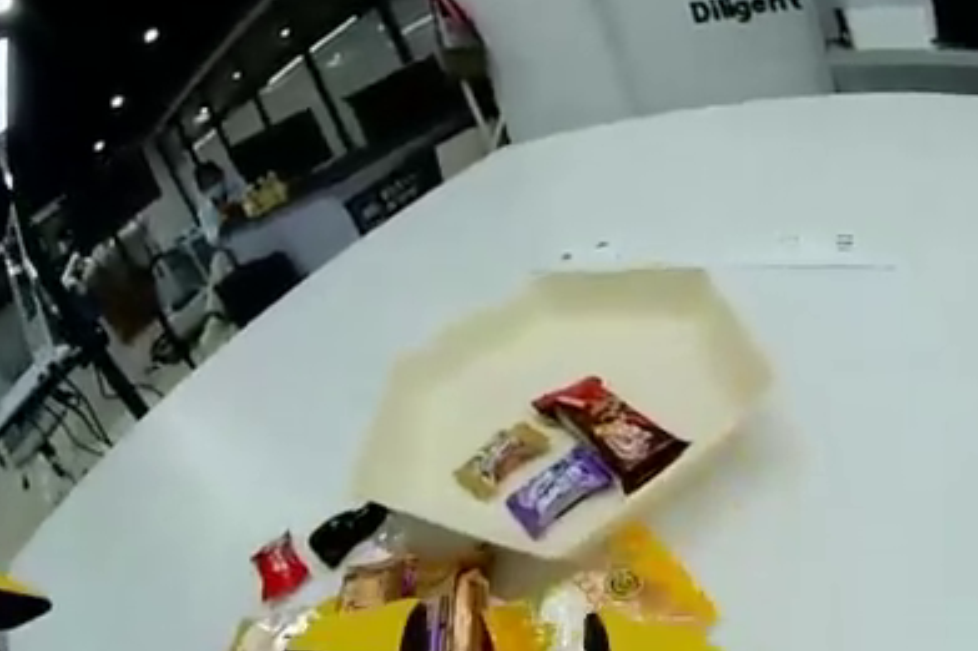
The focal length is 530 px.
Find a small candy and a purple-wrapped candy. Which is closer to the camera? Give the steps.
Small candy: pixel (520, 445), depth ≈ 25.3 cm
Purple-wrapped candy: pixel (575, 477), depth ≈ 22.0 cm
Depths: 22.0 < 25.3
Answer: purple-wrapped candy
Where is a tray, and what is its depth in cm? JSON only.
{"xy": [657, 332], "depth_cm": 29.6}
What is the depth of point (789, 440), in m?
0.21
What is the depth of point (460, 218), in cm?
70.7
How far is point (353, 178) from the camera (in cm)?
210.0
